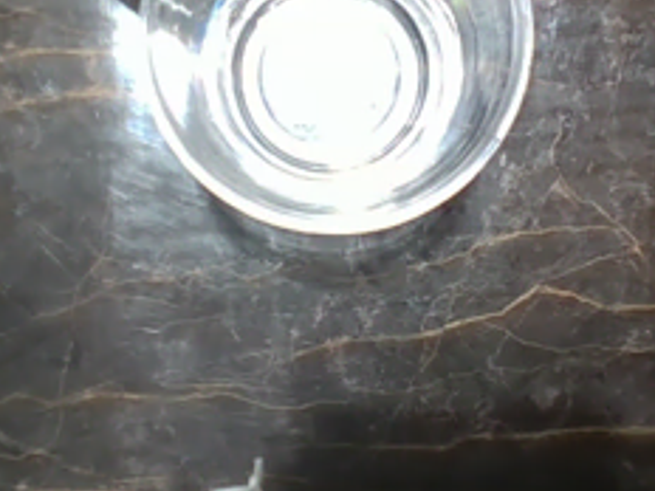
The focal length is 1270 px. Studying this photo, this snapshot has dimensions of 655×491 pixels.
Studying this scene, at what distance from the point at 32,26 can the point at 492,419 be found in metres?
0.201

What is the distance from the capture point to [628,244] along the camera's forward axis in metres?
0.427

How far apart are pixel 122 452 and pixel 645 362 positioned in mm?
177

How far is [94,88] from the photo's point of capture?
0.421 meters

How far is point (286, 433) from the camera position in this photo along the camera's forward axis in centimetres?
42.9

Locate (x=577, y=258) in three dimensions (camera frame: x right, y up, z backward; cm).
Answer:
(8.3, -0.4, -42.7)

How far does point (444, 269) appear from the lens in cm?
42.6

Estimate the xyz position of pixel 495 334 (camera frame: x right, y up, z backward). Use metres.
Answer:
(0.056, -0.030, -0.428)

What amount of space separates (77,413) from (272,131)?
0.115m

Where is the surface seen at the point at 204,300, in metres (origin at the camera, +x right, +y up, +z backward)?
(-0.041, -0.018, -0.426)

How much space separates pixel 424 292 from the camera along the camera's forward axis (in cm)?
42.7

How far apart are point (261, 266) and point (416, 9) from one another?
0.326 feet

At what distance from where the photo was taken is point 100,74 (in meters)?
0.421

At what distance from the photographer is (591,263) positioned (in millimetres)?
427

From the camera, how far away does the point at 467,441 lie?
0.430 meters

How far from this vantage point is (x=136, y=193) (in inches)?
16.66

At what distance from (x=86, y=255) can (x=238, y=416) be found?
7.4 cm

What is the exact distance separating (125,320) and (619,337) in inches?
6.48
